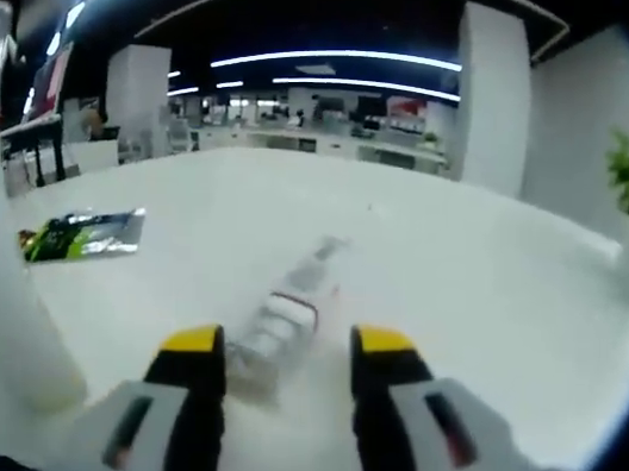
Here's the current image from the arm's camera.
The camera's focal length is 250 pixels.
Looking at the green foil packet at pixel (x=87, y=234) and the spot at pixel (x=287, y=390), the camera sits closer to the spot at pixel (x=287, y=390).
Seen from the camera, the spot at pixel (x=134, y=408) lies at a depth of four centimetres.
Checking the spot at pixel (x=348, y=170) against the spot at pixel (x=144, y=308), the farther from the camera turns out to be the spot at pixel (x=348, y=170).
In camera coordinates, the slim bottle at pixel (x=285, y=315) has a depth of twelve centimetres.
The Euclidean distance from the spot at pixel (x=254, y=198) to the green foil packet at pixel (x=87, y=234) measures twenty-five centimetres.
Between the spot at pixel (x=144, y=308) and the slim bottle at pixel (x=285, y=315), the distance is ten centimetres.
Seen from the camera, the spot at pixel (x=254, y=198) lies at a depth of thirty-eight centimetres.
